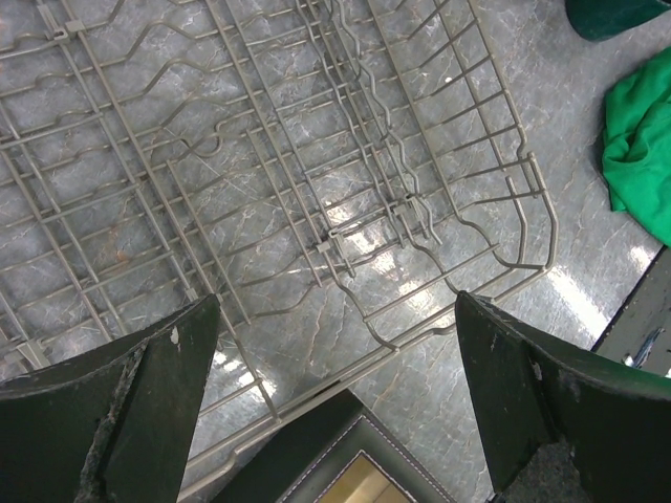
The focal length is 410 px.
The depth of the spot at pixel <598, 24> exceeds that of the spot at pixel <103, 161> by 0.13 meters.
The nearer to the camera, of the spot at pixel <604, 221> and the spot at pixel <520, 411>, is the spot at pixel <520, 411>.
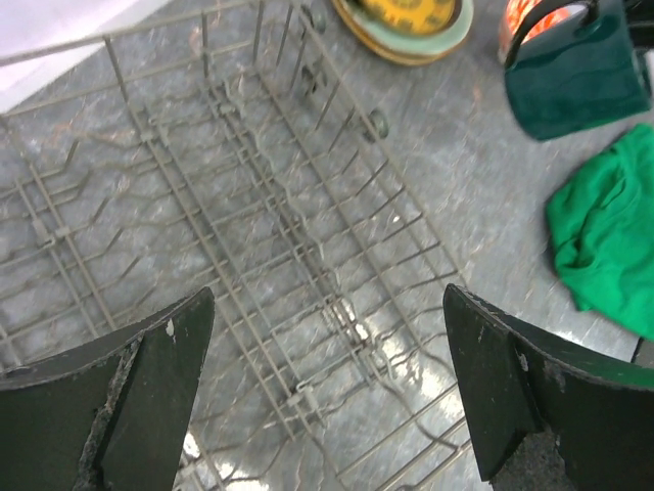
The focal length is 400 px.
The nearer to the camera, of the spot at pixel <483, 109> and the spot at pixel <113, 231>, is the spot at pixel <113, 231>.
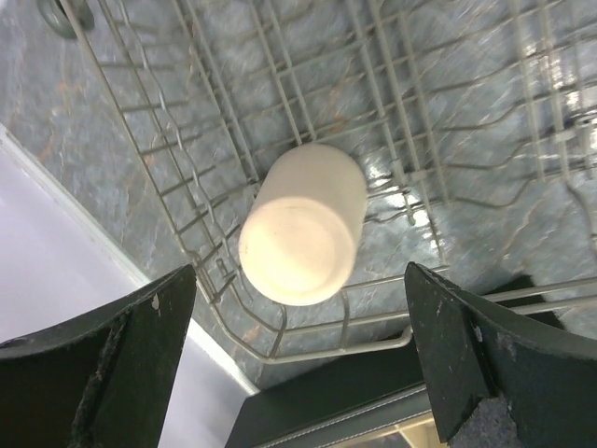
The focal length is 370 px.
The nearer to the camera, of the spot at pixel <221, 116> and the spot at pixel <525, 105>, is the spot at pixel <525, 105>.
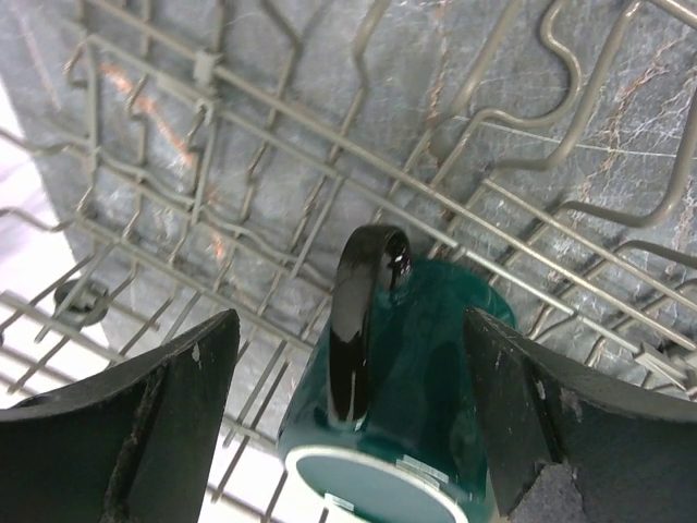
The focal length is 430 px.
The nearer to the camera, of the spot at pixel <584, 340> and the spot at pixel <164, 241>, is the spot at pixel <584, 340>.
